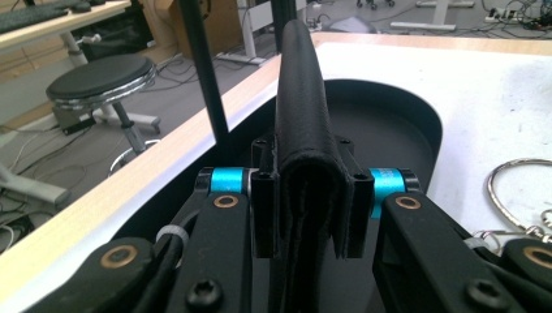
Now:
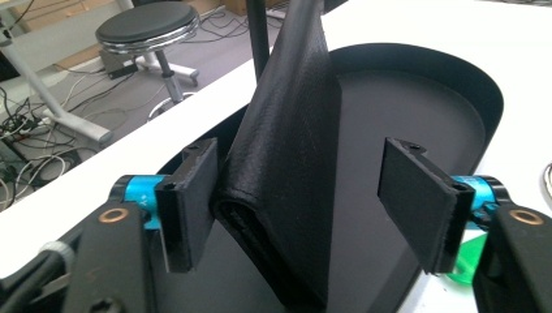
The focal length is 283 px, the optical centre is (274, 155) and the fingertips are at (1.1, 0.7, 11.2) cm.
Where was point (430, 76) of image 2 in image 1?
[378, 107]
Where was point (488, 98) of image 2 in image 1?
[430, 122]
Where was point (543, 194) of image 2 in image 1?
[489, 206]
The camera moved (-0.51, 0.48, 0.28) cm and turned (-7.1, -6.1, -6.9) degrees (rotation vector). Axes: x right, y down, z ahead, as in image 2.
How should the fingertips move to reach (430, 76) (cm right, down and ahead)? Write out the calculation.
Same point in image 1: (378, 107)
Lens distortion: small
Without the rotation = (378, 107) rotated by (7.1, 6.1, 6.9) degrees = (425, 83)
Disparity in y = 83 − 76 = 7 px, too small to triangulate
Estimated depth ≈ 26.1 cm
Right of the camera ≈ 14.5 cm
Down from the camera ≈ -7.4 cm
From the fingertips = (right, down, depth) − fingertips = (14.5, -7.4, 26.1) − (1.1, 0.7, 11.2) = (13.4, -8.1, 14.9) cm
If I closed now, would that point be between the fingertips? no
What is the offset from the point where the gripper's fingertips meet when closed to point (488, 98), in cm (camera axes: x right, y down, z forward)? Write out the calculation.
Same point in image 1: (430, 122)
Lens distortion: small
Without the rotation = (430, 122) rotated by (7.1, 6.1, 6.9) degrees = (481, 105)
Disparity in x = 481 − 488 = -7 px, too small to triangulate
Estimated depth ≈ 21.5 cm
Right of the camera ≈ 16.5 cm
Down from the camera ≈ -4.4 cm
From the fingertips = (right, down, depth) − fingertips = (16.5, -4.4, 21.5) − (1.1, 0.7, 11.2) = (15.4, -5.1, 10.3) cm
If I closed now, would that point be between the fingertips? no
